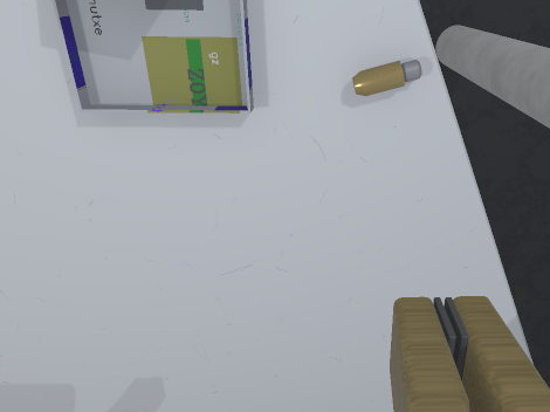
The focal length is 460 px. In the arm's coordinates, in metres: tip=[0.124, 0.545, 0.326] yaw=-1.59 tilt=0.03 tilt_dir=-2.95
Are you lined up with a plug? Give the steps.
Plug: at (386, 77)
Going straight down, the gripper lands at: (355, 97)
Error right in the picture ≈ 0.022 m
Error up in the picture ≈ 0.017 m
Picture right, in the arm's axes = (cos(yaw), sin(yaw)) = (cos(-1.59), sin(-1.59)) = (-0.019, -1.000)
Picture up, in the arm's axes = (-sin(yaw), cos(yaw)) = (1.000, -0.019)
Move = error right * picture right + error up * picture up = 0.022 * (-0.019, -1.000) + 0.017 * (1.000, -0.019) = (0.017, -0.022) m
Target = tip + move = (0.124, 0.545) + (0.017, -0.022) = (0.141, 0.523) m
Distance to move = sqrt(0.017^2 + (-0.022)^2) = 0.028 m
Lined up (within 0.02 m)? 0.028 >= 0.02, so no
